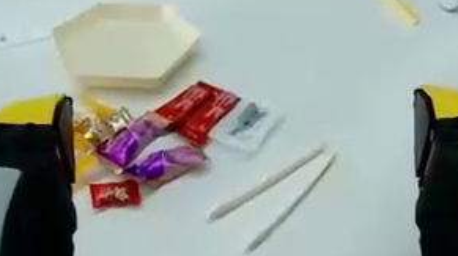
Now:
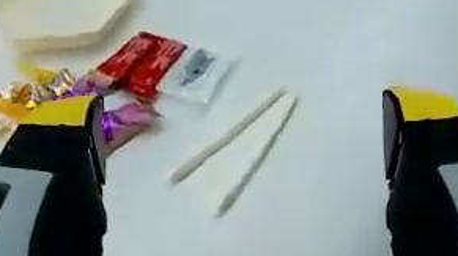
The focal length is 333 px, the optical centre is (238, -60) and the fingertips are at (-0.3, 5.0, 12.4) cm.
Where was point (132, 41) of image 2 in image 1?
[190, 89]
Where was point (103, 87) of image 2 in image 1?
[159, 128]
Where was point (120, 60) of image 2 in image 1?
[177, 106]
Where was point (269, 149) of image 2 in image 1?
[305, 196]
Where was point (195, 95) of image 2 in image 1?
[244, 144]
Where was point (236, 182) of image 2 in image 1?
[270, 222]
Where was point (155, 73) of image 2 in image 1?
[208, 120]
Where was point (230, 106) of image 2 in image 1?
[274, 156]
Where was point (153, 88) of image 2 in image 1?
[205, 134]
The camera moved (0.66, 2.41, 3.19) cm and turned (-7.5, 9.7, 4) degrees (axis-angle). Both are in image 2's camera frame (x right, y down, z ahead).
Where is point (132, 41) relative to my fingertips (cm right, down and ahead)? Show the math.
In image 1: (190, 89)
Lens distortion: too large to triangulate
Depth ~ 33.7 cm
Right of the camera ~ -11.5 cm
Down from the camera ~ 11.0 cm
From the fingertips = (right, down, depth) - fingertips = (-11.5, 11.0, 33.7) - (-0.3, 5.0, 12.4) = (-11.2, 6.0, 21.3) cm
Between the fingers? no
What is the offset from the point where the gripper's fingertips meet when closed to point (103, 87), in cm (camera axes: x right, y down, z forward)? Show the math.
In image 1: (159, 128)
Lens distortion: too large to triangulate
Depth ~ 27.2 cm
Right of the camera ~ -12.8 cm
Down from the camera ~ 13.8 cm
From the fingertips = (right, down, depth) - fingertips = (-12.8, 13.8, 27.2) - (-0.3, 5.0, 12.4) = (-12.5, 8.8, 14.8) cm
Between the fingers? no
